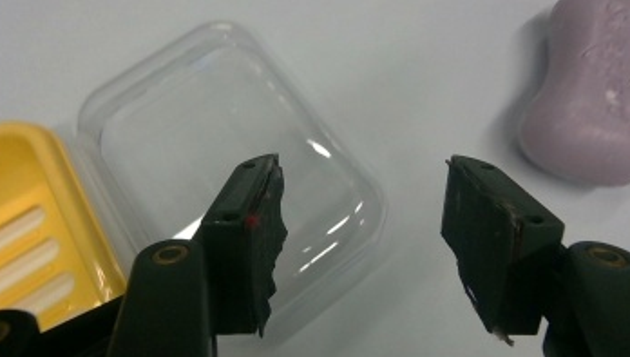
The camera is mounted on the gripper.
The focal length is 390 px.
Prompt: How far is the lilac soap bar near (594, 87) away from the smooth yellow plastic tray near (8, 220)? [mm]
Response: The distance is about 253 mm.

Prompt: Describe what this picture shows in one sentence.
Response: Two dark gripper fingers reach over a pale surface holding a see-through square container, a slotted yellow tray and a rounded bar that looks like soap.

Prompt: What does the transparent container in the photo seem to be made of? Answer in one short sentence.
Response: It seems to be made of clear plastic.

Prompt: What's the range from the camera to the spot at (125, 109)? [mm]
Response: 202 mm from the camera.

Prompt: I'd like to know which is nearer the camera: the smooth yellow plastic tray near (8, 220) or the lilac soap bar near (594, 87).
Response: The lilac soap bar, it seems.

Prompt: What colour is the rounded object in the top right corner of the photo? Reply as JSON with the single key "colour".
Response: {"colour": "light purple"}

